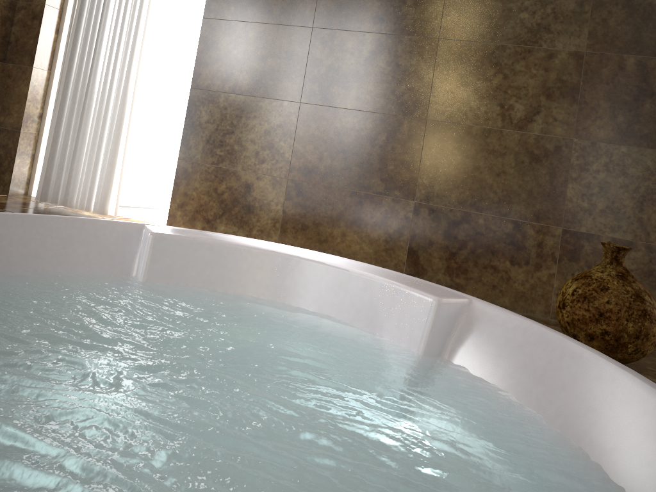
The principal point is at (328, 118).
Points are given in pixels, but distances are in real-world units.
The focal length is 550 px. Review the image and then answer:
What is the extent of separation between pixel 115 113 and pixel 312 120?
1.04m

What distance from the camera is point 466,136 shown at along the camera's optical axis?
2333 millimetres

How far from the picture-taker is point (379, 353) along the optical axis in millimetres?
1240

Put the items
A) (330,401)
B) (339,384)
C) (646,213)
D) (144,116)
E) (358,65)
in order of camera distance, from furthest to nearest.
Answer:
(144,116) → (358,65) → (646,213) → (339,384) → (330,401)

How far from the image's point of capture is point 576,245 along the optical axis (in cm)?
217

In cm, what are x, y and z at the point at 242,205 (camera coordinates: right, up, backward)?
(-40, -41, -260)

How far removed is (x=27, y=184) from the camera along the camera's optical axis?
123 inches

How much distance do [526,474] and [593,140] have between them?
1.62m

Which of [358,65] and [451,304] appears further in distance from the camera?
[358,65]

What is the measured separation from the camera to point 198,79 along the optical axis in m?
2.74

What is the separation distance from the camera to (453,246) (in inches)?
90.6

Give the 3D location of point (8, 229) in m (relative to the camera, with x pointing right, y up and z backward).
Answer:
(-0.84, -0.29, -1.46)

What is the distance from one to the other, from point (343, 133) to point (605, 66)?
111 centimetres

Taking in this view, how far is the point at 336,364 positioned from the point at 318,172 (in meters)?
1.39

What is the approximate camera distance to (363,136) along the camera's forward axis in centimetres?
246

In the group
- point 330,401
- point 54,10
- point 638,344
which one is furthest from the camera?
point 54,10

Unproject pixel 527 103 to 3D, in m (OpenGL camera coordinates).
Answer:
(0.82, 0.06, -2.28)

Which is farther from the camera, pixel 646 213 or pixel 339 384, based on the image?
pixel 646 213

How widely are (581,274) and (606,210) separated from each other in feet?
3.02

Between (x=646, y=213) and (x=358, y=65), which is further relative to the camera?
(x=358, y=65)

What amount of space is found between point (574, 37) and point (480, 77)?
1.31 feet

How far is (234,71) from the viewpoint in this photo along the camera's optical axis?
2686 mm

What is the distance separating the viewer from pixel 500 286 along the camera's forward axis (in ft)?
7.32
